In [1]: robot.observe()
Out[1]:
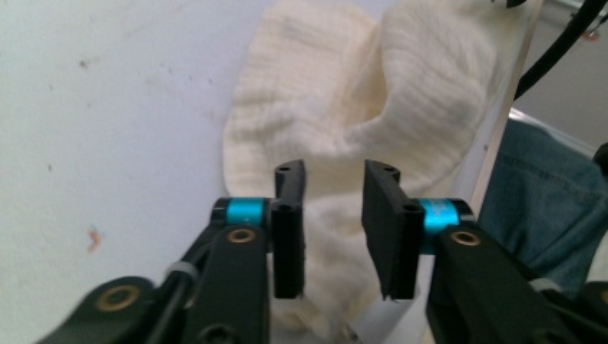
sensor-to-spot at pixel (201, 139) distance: 18.3cm
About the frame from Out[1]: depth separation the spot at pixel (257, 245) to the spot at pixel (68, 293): 6.3cm
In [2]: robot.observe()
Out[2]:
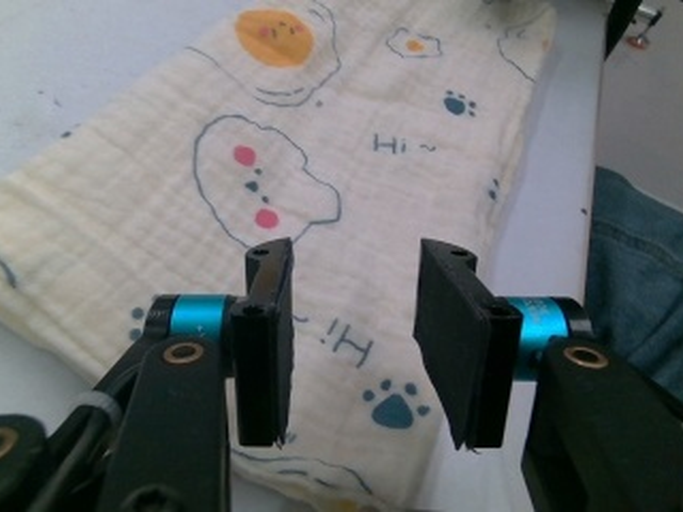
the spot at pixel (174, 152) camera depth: 15.0cm
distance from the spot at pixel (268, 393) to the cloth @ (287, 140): 12.3cm
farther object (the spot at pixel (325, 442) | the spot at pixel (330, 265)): the spot at pixel (330, 265)
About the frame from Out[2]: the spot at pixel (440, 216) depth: 18.0cm
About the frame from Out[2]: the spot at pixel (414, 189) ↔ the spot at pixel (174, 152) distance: 9.2cm
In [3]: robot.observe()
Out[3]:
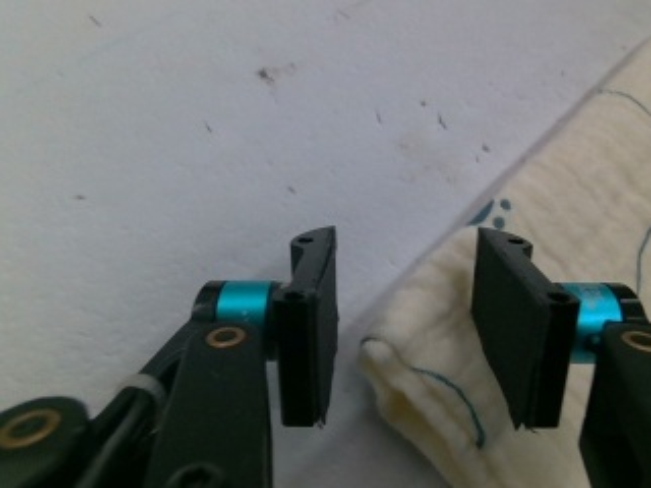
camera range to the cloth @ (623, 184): 12.3cm
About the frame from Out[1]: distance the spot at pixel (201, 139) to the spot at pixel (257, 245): 13.1cm
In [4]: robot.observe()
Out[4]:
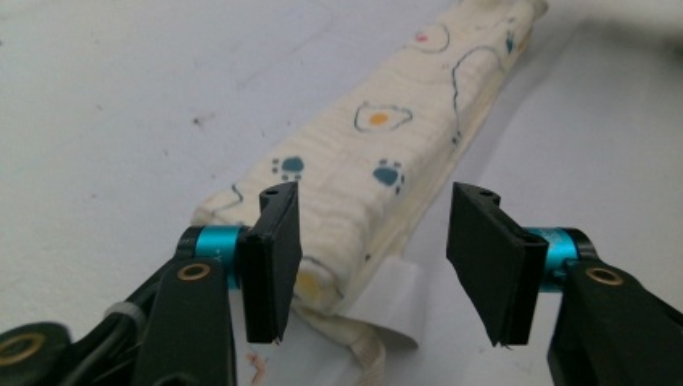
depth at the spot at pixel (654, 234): 18.4cm
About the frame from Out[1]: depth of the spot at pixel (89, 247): 14.2cm
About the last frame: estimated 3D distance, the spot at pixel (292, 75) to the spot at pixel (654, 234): 22.9cm
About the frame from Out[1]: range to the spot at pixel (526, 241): 27.7cm
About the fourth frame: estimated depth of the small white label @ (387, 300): 14.3cm
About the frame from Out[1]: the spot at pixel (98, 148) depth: 17.4cm
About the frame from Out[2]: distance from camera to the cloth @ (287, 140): 17.7cm
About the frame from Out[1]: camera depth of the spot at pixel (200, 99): 20.2cm
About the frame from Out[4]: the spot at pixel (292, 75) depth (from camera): 23.5cm
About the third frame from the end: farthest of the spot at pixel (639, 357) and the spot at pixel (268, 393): the spot at pixel (639, 357)
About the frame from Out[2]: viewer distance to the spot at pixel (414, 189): 18.5cm
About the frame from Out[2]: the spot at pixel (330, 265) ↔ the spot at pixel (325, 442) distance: 5.7cm
